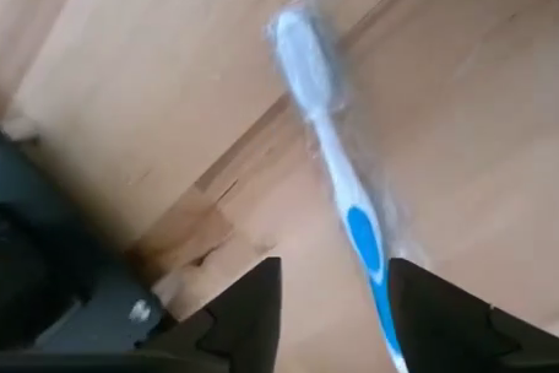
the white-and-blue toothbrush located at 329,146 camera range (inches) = 6.2
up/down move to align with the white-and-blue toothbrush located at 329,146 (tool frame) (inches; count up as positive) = 1.0
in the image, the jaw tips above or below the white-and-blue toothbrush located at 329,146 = below
